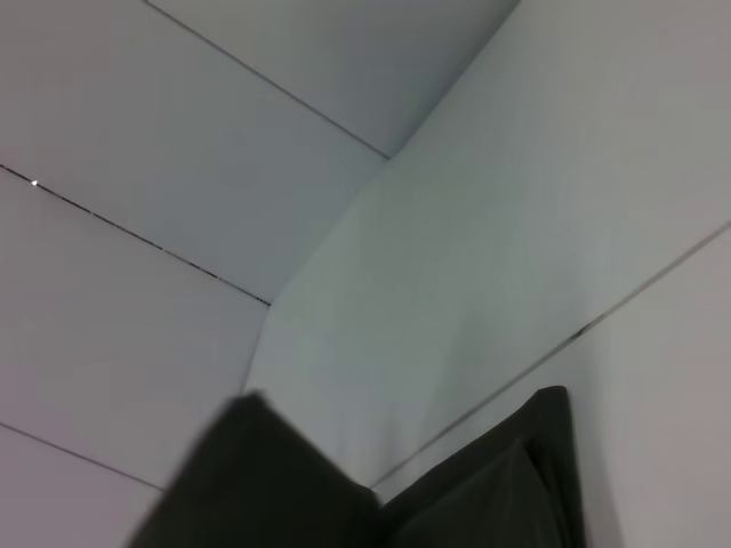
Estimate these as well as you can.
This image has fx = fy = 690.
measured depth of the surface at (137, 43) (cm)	95.6
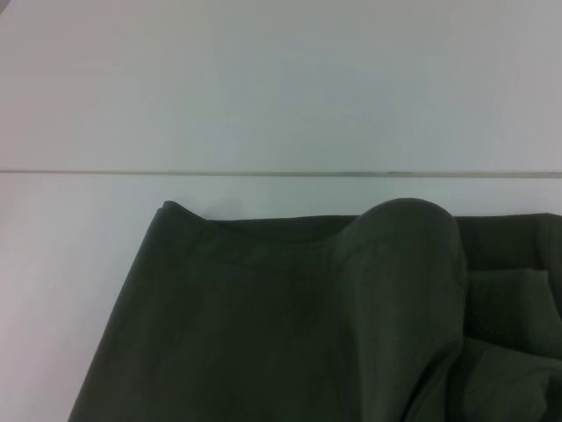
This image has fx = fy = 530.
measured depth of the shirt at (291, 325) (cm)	29.0
